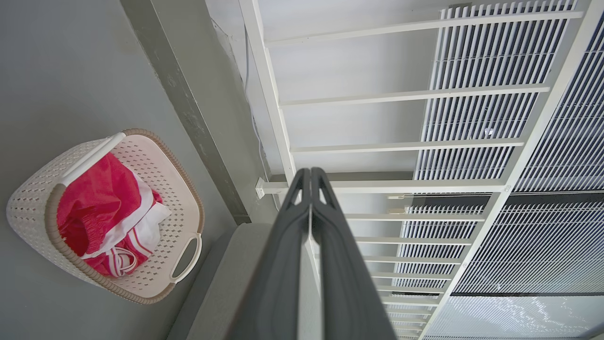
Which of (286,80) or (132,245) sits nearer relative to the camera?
(132,245)

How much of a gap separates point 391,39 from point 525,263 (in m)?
1.447

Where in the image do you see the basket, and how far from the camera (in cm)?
(174, 208), 54.2 cm

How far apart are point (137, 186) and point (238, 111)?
50.9 cm

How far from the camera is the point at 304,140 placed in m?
1.113

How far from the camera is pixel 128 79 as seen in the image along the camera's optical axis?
0.512m

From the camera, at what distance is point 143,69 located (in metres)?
0.555

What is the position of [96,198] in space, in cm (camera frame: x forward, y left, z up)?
(35.5, 32.8, -5.7)

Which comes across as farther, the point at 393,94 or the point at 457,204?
the point at 457,204

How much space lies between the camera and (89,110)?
0.429m

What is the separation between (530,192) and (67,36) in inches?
61.81

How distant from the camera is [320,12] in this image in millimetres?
765

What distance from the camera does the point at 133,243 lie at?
0.456 meters

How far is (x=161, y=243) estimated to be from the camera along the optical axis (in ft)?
1.668

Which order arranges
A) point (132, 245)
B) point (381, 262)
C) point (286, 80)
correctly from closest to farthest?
1. point (132, 245)
2. point (286, 80)
3. point (381, 262)

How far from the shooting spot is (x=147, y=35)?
53.3cm

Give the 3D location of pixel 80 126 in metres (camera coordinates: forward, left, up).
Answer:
(0.412, 0.413, 0.066)

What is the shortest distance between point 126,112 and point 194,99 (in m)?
0.170
